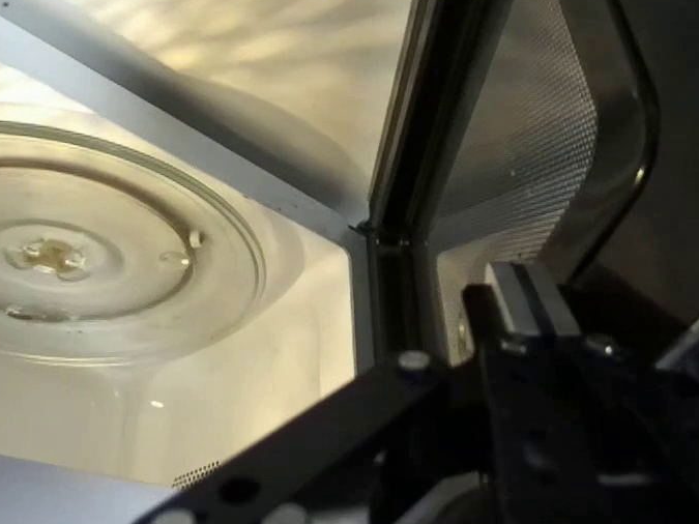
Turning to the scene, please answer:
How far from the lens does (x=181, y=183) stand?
396mm

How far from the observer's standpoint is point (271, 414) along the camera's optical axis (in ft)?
1.61

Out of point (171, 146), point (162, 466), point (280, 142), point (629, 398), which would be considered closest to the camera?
point (629, 398)

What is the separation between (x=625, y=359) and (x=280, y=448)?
0.06 meters

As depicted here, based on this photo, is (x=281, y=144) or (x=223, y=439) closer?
(x=281, y=144)

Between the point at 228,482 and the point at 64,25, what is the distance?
333 millimetres

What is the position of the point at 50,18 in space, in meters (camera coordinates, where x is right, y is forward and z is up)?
(-0.151, 0.359, 0.124)

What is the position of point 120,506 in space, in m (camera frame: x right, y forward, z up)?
(-0.091, 0.292, -0.097)

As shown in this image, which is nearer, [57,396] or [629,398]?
[629,398]

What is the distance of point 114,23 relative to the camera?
36.4 cm

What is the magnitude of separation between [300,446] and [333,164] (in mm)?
374

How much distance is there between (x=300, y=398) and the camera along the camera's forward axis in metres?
0.47

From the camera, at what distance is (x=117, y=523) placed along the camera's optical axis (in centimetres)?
28.7

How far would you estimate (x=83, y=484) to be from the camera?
0.28 metres

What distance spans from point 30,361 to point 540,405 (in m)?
0.54

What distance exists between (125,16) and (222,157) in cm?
9.5

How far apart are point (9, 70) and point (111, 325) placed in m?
0.24

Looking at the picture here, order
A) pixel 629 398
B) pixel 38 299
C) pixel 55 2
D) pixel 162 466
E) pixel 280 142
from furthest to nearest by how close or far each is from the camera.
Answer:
pixel 162 466, pixel 38 299, pixel 280 142, pixel 55 2, pixel 629 398

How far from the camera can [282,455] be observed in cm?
10.0

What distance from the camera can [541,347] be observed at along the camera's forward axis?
0.12 metres

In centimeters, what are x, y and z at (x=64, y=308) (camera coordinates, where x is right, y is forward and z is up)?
(-20.0, 51.0, -3.2)

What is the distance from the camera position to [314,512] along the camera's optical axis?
0.10m

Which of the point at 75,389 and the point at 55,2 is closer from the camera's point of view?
the point at 55,2
